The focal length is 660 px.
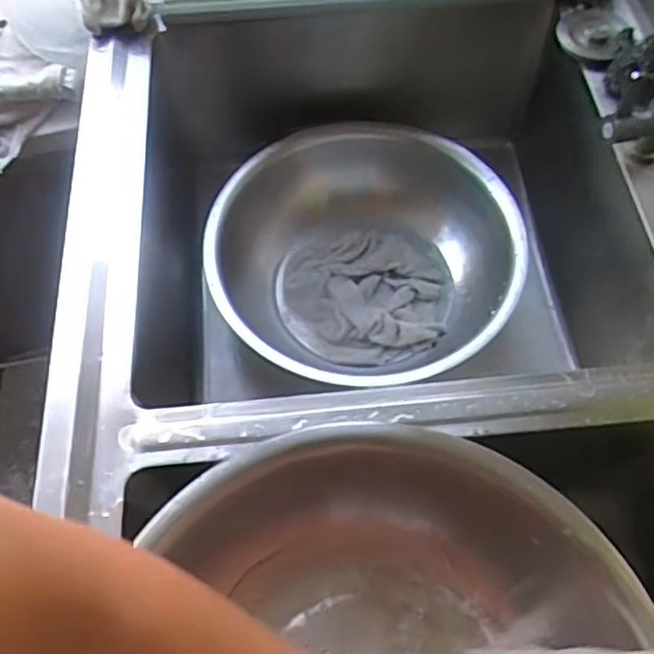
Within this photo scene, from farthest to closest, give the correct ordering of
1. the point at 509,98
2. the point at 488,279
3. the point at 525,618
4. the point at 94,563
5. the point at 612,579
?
1. the point at 509,98
2. the point at 488,279
3. the point at 525,618
4. the point at 612,579
5. the point at 94,563

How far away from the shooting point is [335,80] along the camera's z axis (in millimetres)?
910

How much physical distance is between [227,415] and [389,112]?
588 millimetres

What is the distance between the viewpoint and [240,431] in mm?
560

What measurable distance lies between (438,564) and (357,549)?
6.9cm

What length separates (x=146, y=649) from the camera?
0.954 feet

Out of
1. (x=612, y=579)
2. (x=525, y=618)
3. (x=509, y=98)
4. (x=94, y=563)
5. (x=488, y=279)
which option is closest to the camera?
(x=94, y=563)

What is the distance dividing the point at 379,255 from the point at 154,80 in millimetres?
380

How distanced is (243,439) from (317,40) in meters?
0.542

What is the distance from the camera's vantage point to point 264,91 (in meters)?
0.911

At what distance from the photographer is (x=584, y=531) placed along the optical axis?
0.483 m

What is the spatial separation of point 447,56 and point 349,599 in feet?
2.264

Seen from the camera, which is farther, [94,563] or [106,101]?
[106,101]

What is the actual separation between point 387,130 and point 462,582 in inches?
23.25

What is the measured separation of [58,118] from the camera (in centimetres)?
100.5

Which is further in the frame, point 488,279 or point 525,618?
point 488,279

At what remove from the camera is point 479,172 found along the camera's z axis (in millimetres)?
845

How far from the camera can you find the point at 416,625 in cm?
55.0

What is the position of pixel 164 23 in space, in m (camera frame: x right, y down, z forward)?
(-0.198, -0.371, 0.805)

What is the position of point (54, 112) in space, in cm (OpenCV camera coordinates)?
(-41.5, -32.6, 100.2)

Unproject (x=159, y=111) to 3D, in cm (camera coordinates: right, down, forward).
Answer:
(-22.9, -29.5, 90.2)

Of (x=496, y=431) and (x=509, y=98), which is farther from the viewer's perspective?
(x=509, y=98)

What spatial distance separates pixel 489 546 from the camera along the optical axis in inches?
21.03
